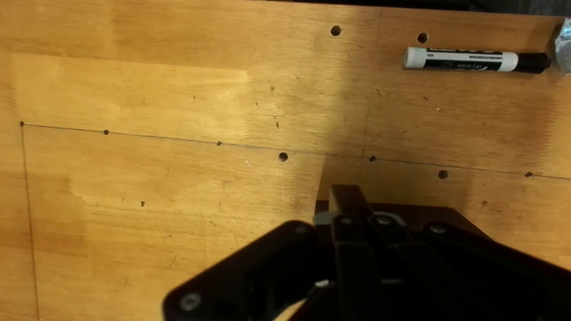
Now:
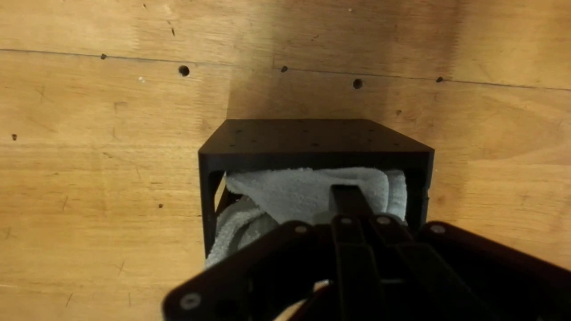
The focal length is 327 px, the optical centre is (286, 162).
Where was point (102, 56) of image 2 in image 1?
[218, 143]
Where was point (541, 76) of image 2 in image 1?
out of view
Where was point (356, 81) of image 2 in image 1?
[441, 172]
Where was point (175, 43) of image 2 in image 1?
[278, 134]
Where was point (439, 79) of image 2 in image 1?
[528, 174]
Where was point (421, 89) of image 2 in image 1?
[509, 182]
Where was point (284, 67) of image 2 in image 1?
[373, 157]
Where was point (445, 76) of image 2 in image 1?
[535, 171]
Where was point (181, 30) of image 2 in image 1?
[284, 124]
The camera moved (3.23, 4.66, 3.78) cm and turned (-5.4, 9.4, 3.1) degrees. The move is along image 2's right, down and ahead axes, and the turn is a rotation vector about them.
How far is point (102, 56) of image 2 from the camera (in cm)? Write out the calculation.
In image 1: (218, 143)
Lens distortion: small
Without the rotation = (218, 143) rotated by (5.4, -9.4, -3.1) degrees = (157, 115)
Parallax in y = 115 - 56 = 59 px
Pixels from centre = 115 - 162 = -47 px
Depth = (focal length × move down - pixels from centre × move ahead) / parallax = (327 × 4.66 - (-47) × 3.78) / 59 = (1523.82 - (-177.66)) / 59 = 1701.48 / 59 = 28.8 cm
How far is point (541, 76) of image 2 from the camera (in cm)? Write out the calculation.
In image 1: out of view, so can't triangulate
Depth by eye ≈ 31.2 cm
